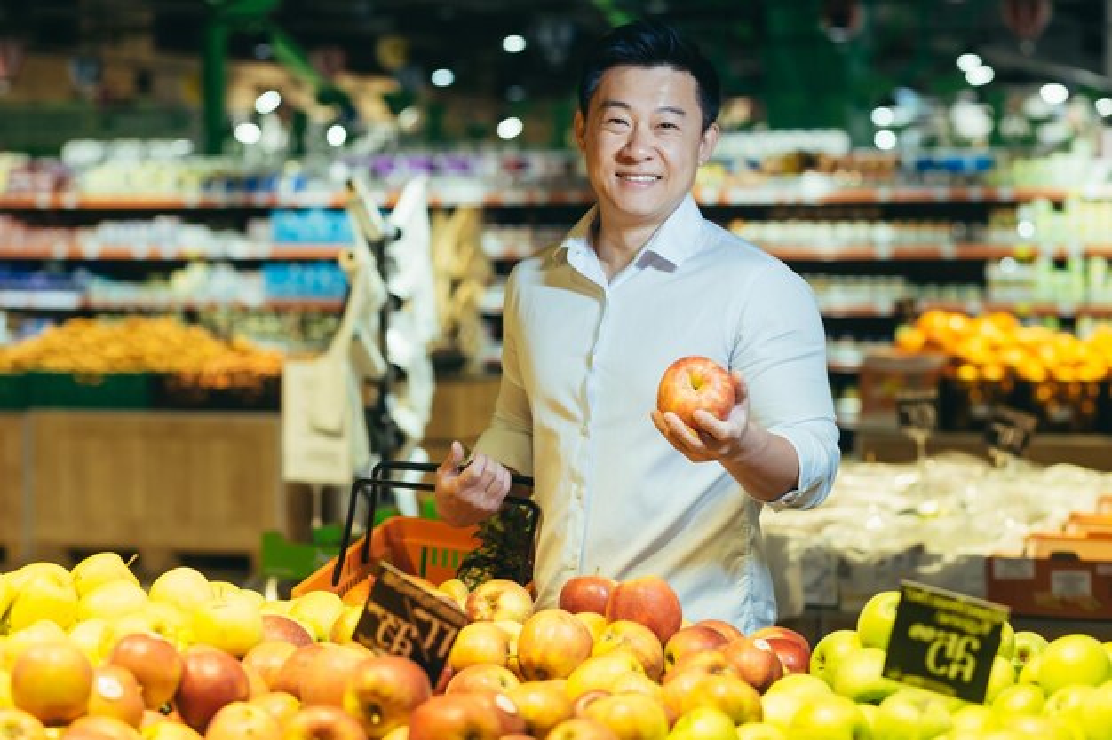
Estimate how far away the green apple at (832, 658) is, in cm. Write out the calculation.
Endpoints: (851, 629), (815, 676)
Real span ≈ 7.9 cm
Apparent span = sqrt((851 - 815)^2 + (676 - 629)^2) = 59 px
Focal length ≈ 1680 px
Distance = focal length * real span / apparent span = 1680 * 7.9 / 59 = 224.9 cm
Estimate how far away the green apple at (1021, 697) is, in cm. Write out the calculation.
Endpoints: (990, 702), (1045, 700)
Real span ≈ 6.6 cm
Apparent span = sqrt((1045 - 990)^2 + (702 - 700)^2) = 55 px
Distance = focal length * real span / apparent span = 1680 * 6.6 / 55 = 201.6 cm
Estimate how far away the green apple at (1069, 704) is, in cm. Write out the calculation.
Endpoints: (1044, 714), (1095, 686)
Real span ≈ 6.8 cm
Apparent span = sqrt((1095 - 1044)^2 + (714 - 686)^2) = 58 px
Distance = focal length * real span / apparent span = 1680 * 6.8 / 58 = 197.0 cm
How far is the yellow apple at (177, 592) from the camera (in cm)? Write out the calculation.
Endpoints: (148, 591), (212, 592)
Real span ≈ 9.1 cm
Apparent span = sqrt((212 - 148)^2 + (592 - 591)^2) = 64 px
Distance = focal length * real span / apparent span = 1680 * 9.1 / 64 = 238.9 cm
